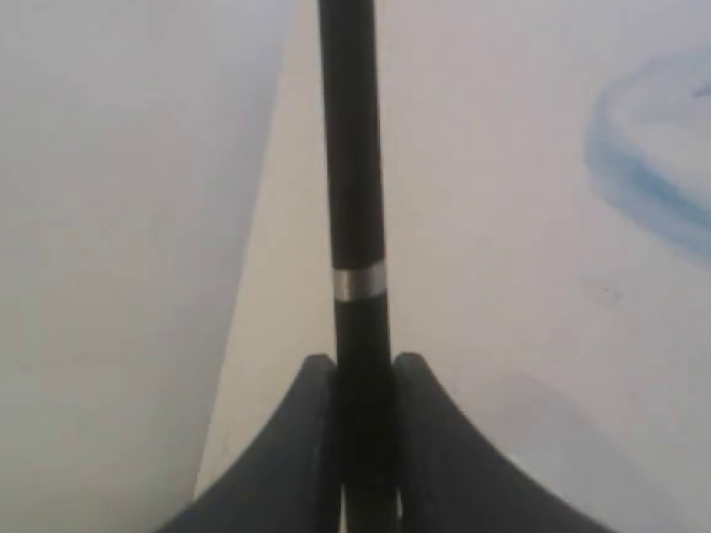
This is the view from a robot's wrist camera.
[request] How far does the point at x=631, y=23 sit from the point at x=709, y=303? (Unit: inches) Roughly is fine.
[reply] 4 inches
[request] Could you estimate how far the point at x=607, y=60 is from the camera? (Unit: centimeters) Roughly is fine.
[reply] 23 centimeters
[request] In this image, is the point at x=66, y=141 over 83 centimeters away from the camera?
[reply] No
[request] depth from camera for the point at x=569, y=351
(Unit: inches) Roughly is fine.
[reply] 10 inches
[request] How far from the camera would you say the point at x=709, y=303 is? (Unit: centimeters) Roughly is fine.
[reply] 20 centimeters
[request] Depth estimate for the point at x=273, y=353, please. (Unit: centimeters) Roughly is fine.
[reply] 45 centimeters
